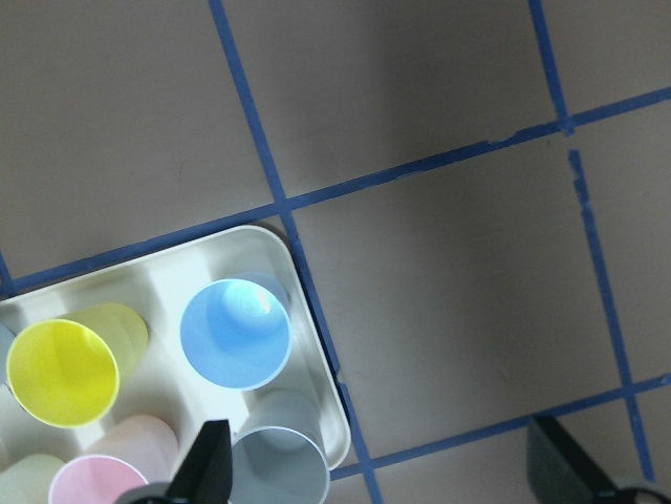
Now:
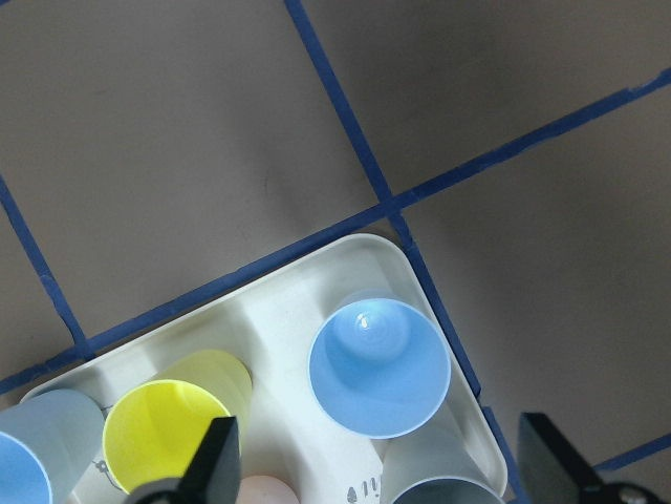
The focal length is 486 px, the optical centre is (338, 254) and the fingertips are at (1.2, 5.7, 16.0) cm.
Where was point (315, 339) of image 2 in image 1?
[188, 304]
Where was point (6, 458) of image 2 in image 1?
out of view
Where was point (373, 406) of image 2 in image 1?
[235, 366]
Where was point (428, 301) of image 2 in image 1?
[302, 289]
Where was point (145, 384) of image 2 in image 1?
[49, 321]
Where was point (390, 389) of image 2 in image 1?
[253, 354]
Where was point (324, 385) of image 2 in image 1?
[197, 344]
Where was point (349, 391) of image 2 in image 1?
[220, 352]
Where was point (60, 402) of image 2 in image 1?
out of view
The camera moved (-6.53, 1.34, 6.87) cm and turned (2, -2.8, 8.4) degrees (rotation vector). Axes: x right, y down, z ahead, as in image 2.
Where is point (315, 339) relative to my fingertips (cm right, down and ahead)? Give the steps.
Match in image 1: (188, 304)
Lens distortion: small
With the camera's turn undone = (188, 304) rotated by (-2, 2.8, -8.4) degrees = (223, 340)
Shift in x = 223 - 315 = -92 px
Pixels from centre = 223 - 338 = -115 px
Depth = (focal length * move right - pixels from centre * move ahead) / shift = (486 * (-6.53) - (-115) * 6.87) / (-92) = (-3173.58 - (-790.05)) / (-92) = -2383.53 / (-92) = 25.9 cm
Right of the camera = (x - centre x) * depth / focal length = (315 - 338) * 25.9 / 486 = -1.2 cm
Down from the camera = (y - centre y) * depth / focal length = (339 - 254) * 25.9 / 486 = 4.5 cm
From the fingertips = (right, down, depth) - fingertips = (-1.2, 4.5, 25.9) - (1.2, 5.7, 16.0) = (-2.4, -1.2, 9.9) cm
Between the fingers? no
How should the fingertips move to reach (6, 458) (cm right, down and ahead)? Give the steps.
Match in image 1: out of view, so can't triangulate
Depth by eye ≈ 26.8 cm
Right of the camera = (x - centre x) * depth / focal length = (6 - 338) * 26.8 / 486 = -18.3 cm
Down from the camera = (y - centre y) * depth / focal length = (458 - 254) * 26.8 / 486 = 11.2 cm
From the fingertips = (right, down, depth) - fingertips = (-18.3, 11.2, 26.8) - (1.2, 5.7, 16.0) = (-19.5, 5.5, 10.8) cm
Between the fingers? no
